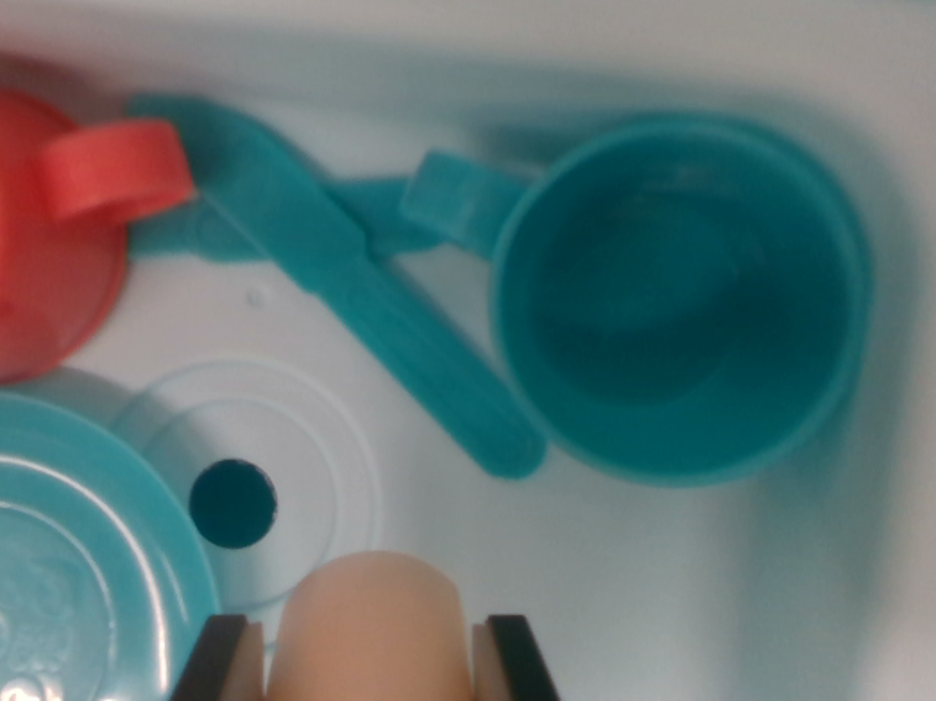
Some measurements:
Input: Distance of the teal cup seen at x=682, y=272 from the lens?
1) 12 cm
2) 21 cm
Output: 2
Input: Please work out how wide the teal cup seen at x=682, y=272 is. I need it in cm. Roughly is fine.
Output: 6 cm
